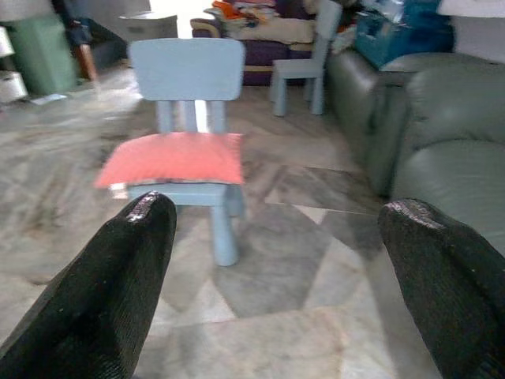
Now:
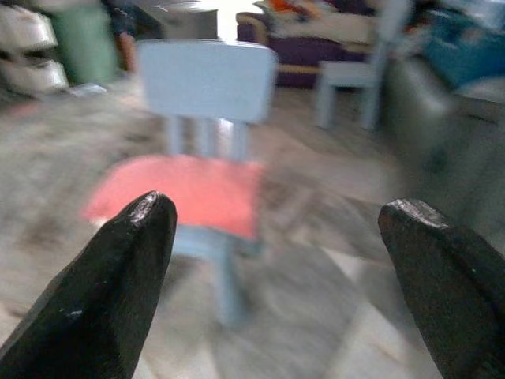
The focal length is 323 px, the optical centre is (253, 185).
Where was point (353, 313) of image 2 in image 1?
[322, 245]
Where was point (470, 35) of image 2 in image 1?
[383, 28]
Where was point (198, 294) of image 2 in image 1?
[196, 248]
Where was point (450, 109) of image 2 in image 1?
[376, 82]
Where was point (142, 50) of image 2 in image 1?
[133, 47]
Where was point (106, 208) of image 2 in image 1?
[119, 175]
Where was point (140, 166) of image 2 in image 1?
[139, 143]
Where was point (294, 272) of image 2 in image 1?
[272, 223]
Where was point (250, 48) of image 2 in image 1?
[226, 41]
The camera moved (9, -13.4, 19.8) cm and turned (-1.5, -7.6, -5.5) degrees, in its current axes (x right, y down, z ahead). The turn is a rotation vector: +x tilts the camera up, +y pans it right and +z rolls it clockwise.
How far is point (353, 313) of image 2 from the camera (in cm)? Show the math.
Same point in image 1: (322, 245)
Lens distortion: small
With the camera's turn undone = (322, 245) rotated by (1.5, 7.6, 5.5) degrees = (362, 247)
Parallax in y = 247 - 313 = -66 px
Pixels from centre = 247 - 185 = 62 px
Depth = (focal length × move down - pixels from centre × move ahead) / parallax = (323 × (-13.4) - 62 × 19.8) / (-66) = (-4328.2 - 1227.6) / (-66) = -5555.8 / (-66) = 84.2 cm
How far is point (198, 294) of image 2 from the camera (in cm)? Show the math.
Same point in image 1: (196, 248)
Lens distortion: small
With the camera's turn undone = (196, 248) rotated by (1.5, 7.6, 5.5) degrees = (234, 235)
Parallax in y = 235 - 294 = -59 px
Pixels from centre = 235 - 185 = 50 px
Depth = (focal length × move down - pixels from centre × move ahead) / parallax = (323 × (-13.4) - 50 × 19.8) / (-59) = (-4328.2 - 990) / (-59) = -5318.2 / (-59) = 90.1 cm
